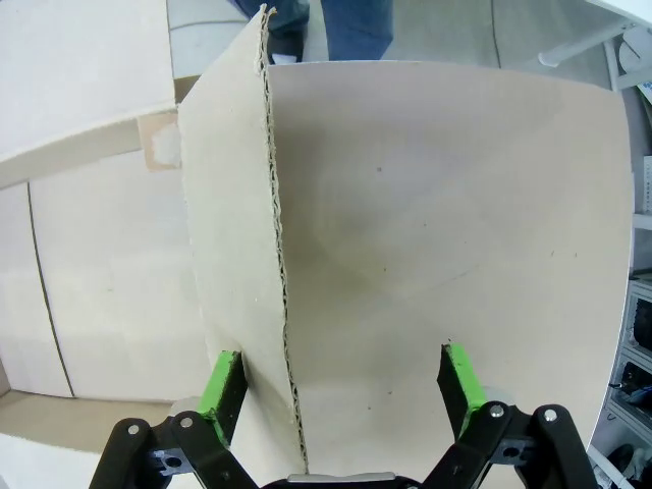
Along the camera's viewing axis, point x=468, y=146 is 300 mm out.
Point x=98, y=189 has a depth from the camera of 293 mm.
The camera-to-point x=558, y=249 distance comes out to 316 mm.
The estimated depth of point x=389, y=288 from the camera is 318 mm.
